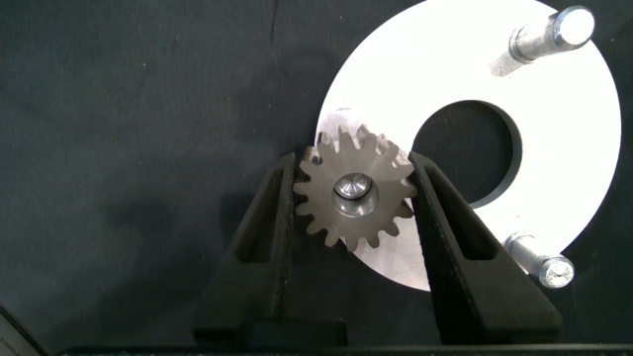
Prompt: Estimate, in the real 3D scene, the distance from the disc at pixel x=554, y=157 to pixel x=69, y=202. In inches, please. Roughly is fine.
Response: roughly 9 in

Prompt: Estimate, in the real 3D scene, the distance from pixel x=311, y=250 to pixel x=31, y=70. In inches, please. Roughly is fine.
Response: roughly 6 in

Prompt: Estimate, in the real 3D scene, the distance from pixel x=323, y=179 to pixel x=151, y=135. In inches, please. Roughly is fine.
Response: roughly 4 in

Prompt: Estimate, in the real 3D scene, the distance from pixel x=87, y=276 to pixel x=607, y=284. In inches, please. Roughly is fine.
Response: roughly 11 in

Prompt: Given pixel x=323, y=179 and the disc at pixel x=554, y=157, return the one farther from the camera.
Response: Farther: the disc at pixel x=554, y=157

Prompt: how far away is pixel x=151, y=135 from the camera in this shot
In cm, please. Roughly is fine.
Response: 15 cm or so.

